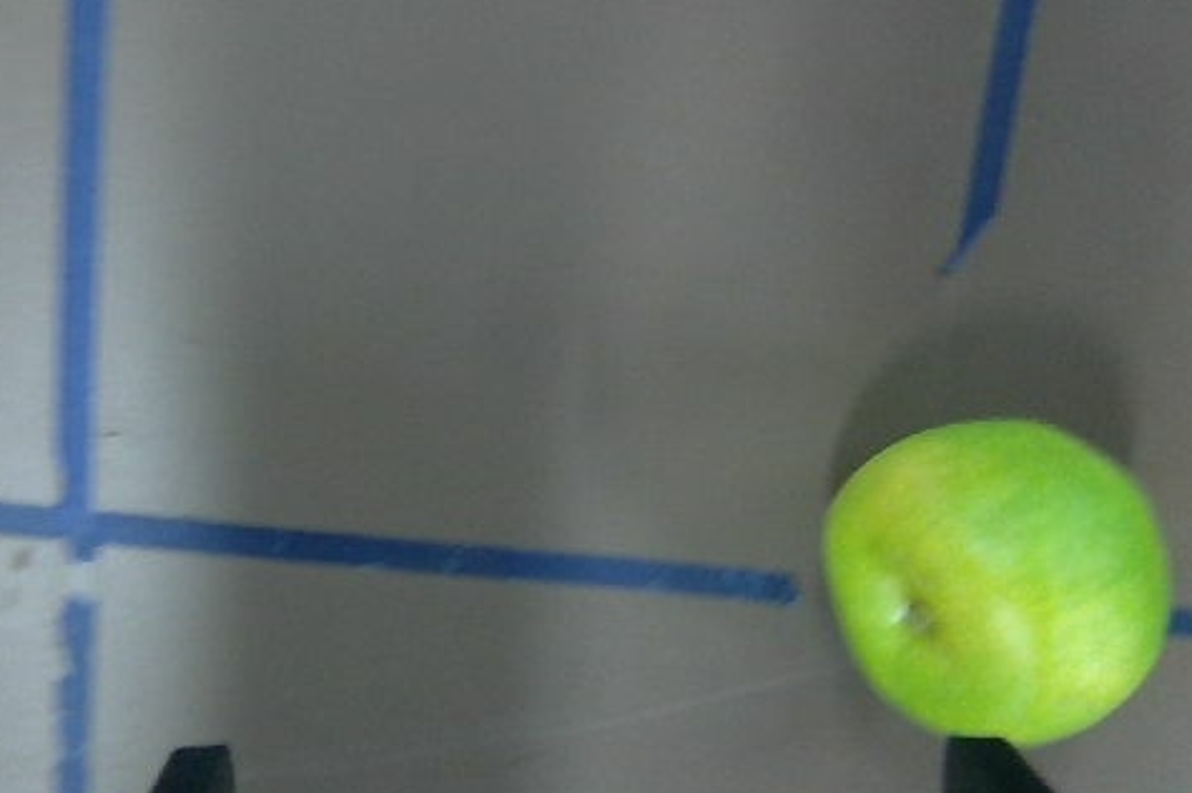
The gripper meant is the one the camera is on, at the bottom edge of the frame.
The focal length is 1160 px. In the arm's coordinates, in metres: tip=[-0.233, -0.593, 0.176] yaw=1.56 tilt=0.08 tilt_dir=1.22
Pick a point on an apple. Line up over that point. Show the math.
Apple: at (997, 580)
Going straight down, the gripper lands at: (492, 467)
Error right in the image ≈ 0.120 m
Error up in the image ≈ -0.020 m
Image right, in the arm's axes = (cos(yaw), sin(yaw)) = (cos(1.56), sin(1.56)) = (0.011, 1.000)
Image up, in the arm's axes = (-sin(yaw), cos(yaw)) = (-1.000, 0.011)
Move = error right * image right + error up * image up = 0.120 * (0.011, 1.000) + (-0.020) * (-1.000, 0.011) = (0.021, 0.120) m
New position = tip + move = (-0.233, -0.593) + (0.021, 0.120) = (-0.212, -0.473) m
Distance to move = sqrt(0.021^2 + 0.120^2) = 0.122 m
Lined up before the move (within 0.02 m)? 0.122 >= 0.02, so no
